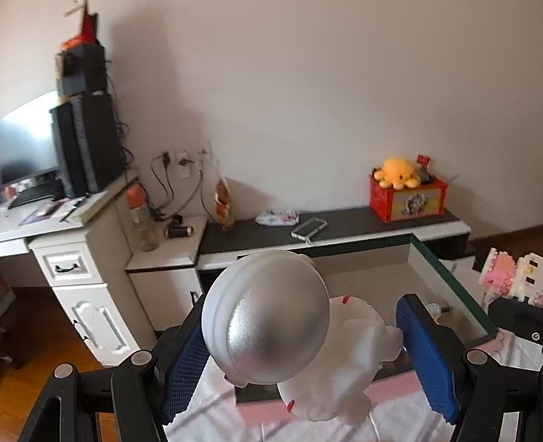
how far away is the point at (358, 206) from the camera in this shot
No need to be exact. Roughly 55 in.
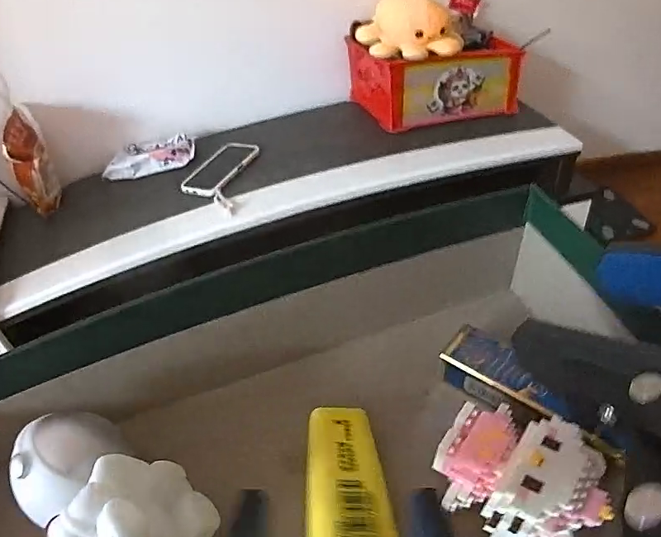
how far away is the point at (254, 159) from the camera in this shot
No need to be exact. Roughly 37 in.
